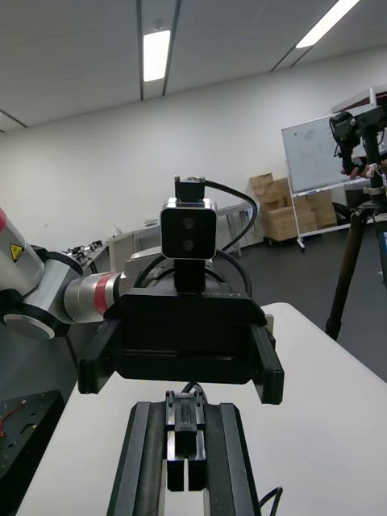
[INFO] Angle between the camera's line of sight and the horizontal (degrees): 11 degrees
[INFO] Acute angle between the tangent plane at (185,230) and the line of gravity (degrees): 14 degrees
